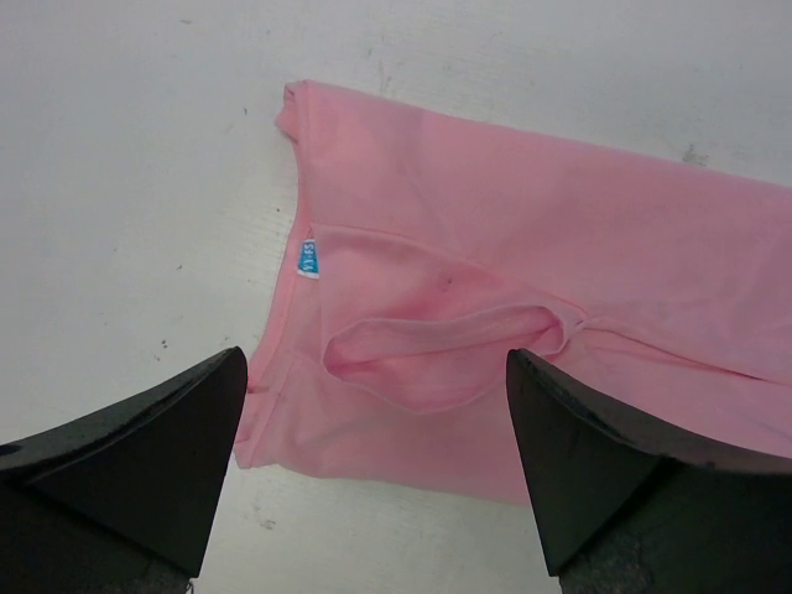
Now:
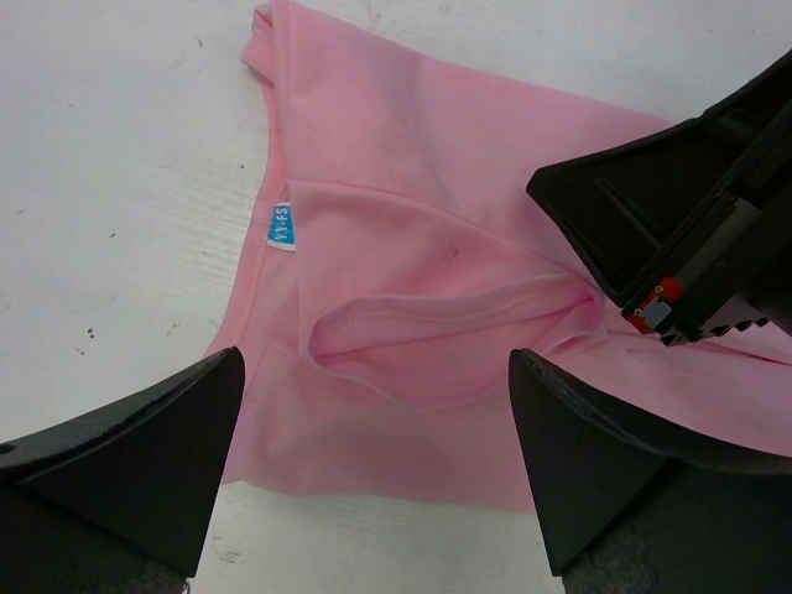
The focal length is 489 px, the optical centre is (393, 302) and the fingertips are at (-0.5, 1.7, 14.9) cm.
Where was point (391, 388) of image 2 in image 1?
[394, 394]
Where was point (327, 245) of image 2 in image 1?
[341, 276]
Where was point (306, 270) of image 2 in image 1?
[325, 296]
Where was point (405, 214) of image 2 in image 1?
[404, 251]
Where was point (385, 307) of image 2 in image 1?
[386, 328]
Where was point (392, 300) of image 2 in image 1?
[391, 323]
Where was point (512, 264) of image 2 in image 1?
[498, 290]
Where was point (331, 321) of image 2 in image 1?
[342, 339]
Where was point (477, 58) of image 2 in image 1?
[473, 110]
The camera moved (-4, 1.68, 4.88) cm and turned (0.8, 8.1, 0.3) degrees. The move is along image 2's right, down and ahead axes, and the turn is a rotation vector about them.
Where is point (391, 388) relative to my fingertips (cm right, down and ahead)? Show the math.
In image 1: (394, 394)
Lens distortion: small
Without the rotation = (394, 394) rotated by (-0.8, -8.1, -0.3) degrees = (325, 402)
Disparity in x = 325 − 391 = -66 px
Pixels from centre = 325 − 393 = -68 px
Depth = (focal length × move right − pixels from centre × move ahead) ÷ disparity = (489 × (-4) − (-68) × 4.88) ÷ (-66) = (-1956 − (-331.84)) ÷ (-66) = -1624.16 ÷ (-66) = 24.6 cm
Right of the camera = (x − centre x) × depth ÷ focal length = (391 − 393) × 24.6 ÷ 489 = -0.1 cm
Down from the camera = (y − centre y) × depth ÷ focal length = (388 − 302) × 24.6 ÷ 489 = 4.3 cm
From the fingertips = (right, down, depth) − fingertips = (-0.1, 4.3, 24.6) − (-0.5, 1.7, 14.9) = (0.4, 2.6, 9.7) cm
Is that point where the fingertips would close? no
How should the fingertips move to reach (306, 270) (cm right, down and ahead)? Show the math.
In image 1: (325, 296)
Lens distortion: small
Without the rotation = (325, 296) rotated by (-0.8, -8.1, -0.3) degrees = (253, 303)
Disparity in x = 253 − 306 = -53 px
Pixels from centre = 253 − 393 = -140 px
Depth = (focal length × move right − pixels from centre × move ahead) ÷ disparity = (489 × (-4) − (-140) × 4.88) ÷ (-53) = (-1956 − (-683.2)) ÷ (-53) = -1272.8 ÷ (-53) = 24.0 cm
Right of the camera = (x − centre x) × depth ÷ focal length = (306 − 393) × 24.0 ÷ 489 = -4.3 cm
Down from the camera = (y − centre y) × depth ÷ focal length = (270 − 302) × 24.0 ÷ 489 = -1.6 cm
From the fingertips = (right, down, depth) − fingertips = (-4.3, -1.6, 24.0) − (-0.5, 1.7, 14.9) = (-3.8, -3.3, 9.1) cm
Is that point where the fingertips would close? no
